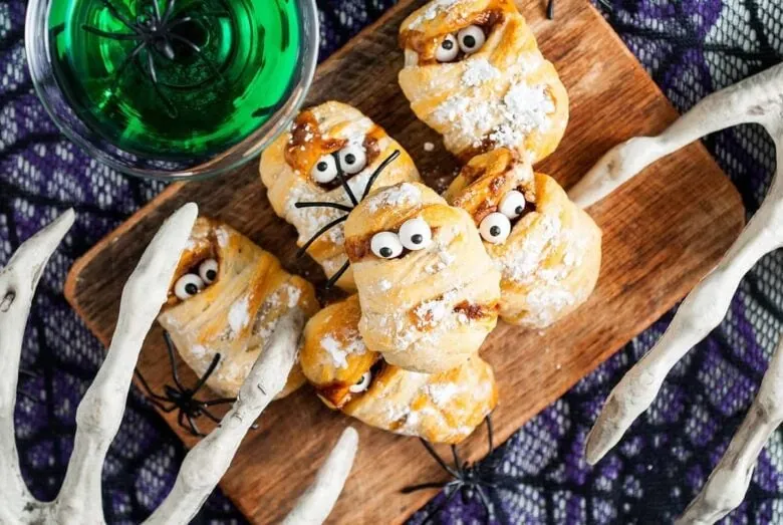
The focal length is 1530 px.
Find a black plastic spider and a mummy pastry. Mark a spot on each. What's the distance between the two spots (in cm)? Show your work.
Black plastic spider: at (343, 209), depth ~ 52.3 cm
Mummy pastry: at (393, 383), depth ~ 52.9 cm
Gap across the image ~ 6.3 cm
Depth gap = 52.9 - 52.3 = 0.6 cm
Distance = sqrt(gap across the image**2 + depth gap**2) = sqrt(6.3**2 + 0.6**2) = 6.3 cm
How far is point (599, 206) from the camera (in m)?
0.56
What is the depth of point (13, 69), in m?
0.57
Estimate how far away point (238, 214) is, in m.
0.55
